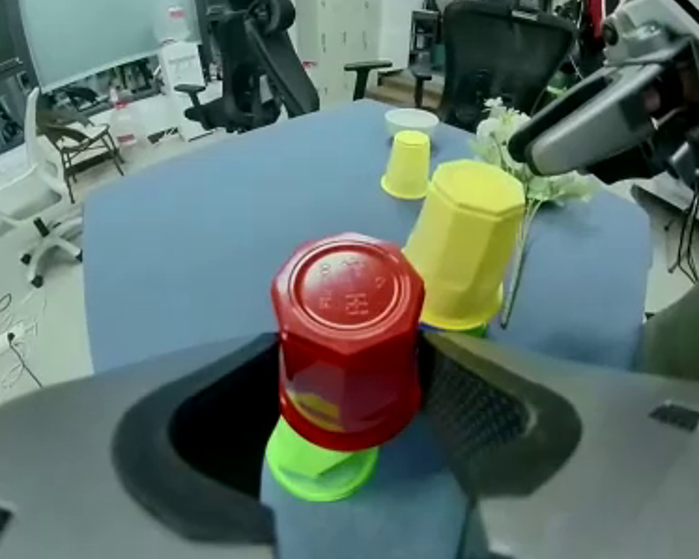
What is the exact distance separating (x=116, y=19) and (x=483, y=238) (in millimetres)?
3241

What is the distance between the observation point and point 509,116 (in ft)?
1.098

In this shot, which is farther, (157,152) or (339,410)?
(157,152)

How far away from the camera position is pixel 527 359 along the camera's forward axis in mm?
82

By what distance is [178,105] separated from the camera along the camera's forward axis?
1.827m

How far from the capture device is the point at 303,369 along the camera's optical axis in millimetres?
107

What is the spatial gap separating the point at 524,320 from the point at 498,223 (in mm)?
183

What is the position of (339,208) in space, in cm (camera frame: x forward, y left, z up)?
(36.2, 1.3, 9.2)

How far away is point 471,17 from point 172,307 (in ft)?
3.714

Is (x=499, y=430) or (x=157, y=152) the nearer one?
(x=499, y=430)

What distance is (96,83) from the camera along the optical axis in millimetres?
1662

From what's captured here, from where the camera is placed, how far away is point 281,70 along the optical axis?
2.543 feet

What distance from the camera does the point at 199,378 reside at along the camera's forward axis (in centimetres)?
7.8

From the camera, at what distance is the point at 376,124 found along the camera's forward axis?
1.785 ft

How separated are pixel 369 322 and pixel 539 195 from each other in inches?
14.63

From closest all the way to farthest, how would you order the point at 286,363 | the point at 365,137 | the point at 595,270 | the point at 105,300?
the point at 286,363 < the point at 105,300 < the point at 595,270 < the point at 365,137

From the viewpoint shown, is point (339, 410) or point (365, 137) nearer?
point (339, 410)

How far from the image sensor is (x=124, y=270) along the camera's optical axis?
0.285 meters

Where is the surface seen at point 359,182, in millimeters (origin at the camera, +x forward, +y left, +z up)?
(401, -16, 143)

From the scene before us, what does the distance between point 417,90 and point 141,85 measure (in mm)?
2732

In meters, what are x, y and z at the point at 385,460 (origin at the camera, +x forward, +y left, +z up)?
(0.196, -0.025, -0.130)

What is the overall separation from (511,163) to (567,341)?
0.782 ft

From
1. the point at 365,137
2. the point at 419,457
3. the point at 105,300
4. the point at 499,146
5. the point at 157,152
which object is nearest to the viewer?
the point at 419,457
